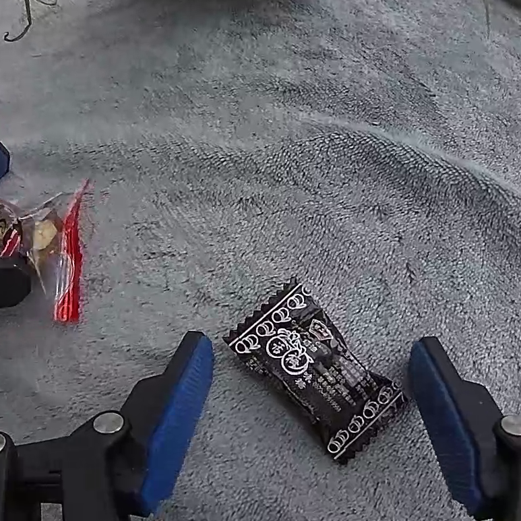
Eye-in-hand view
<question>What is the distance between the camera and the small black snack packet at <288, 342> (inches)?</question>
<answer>4 in.</answer>
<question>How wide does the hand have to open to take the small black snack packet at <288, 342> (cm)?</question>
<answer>2 cm.</answer>
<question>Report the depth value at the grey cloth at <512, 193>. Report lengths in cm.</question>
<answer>14 cm.</answer>
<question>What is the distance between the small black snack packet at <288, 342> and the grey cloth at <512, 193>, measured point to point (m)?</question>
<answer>0.10 m.</answer>
